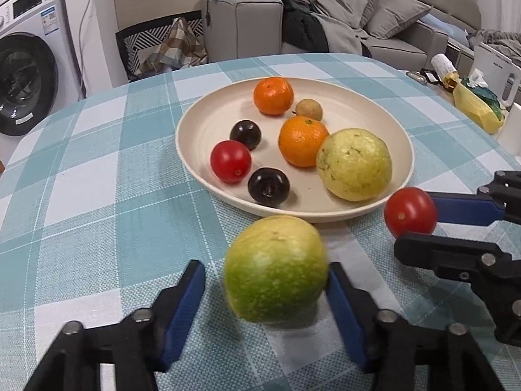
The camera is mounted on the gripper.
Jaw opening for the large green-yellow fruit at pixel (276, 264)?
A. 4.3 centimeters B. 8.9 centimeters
A. 4.3 centimeters
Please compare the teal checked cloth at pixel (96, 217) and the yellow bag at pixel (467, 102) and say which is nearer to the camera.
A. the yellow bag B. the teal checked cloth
B. the teal checked cloth
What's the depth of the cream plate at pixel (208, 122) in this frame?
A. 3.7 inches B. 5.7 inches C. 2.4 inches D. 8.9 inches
D. 8.9 inches
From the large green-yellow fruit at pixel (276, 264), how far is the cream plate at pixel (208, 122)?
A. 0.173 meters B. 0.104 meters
A. 0.173 meters
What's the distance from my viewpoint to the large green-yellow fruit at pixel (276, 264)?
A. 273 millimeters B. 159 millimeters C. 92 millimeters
C. 92 millimeters
